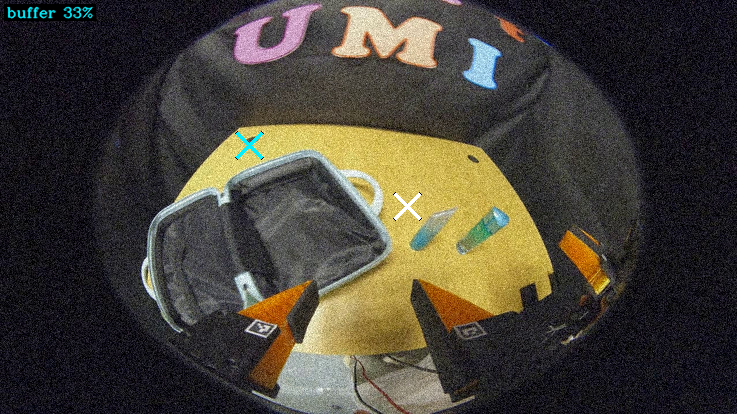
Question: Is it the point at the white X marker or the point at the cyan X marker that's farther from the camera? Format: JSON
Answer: {"result": "point at the cyan X marker"}

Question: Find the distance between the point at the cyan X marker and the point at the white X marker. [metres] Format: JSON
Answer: {"result_m": 0.578}

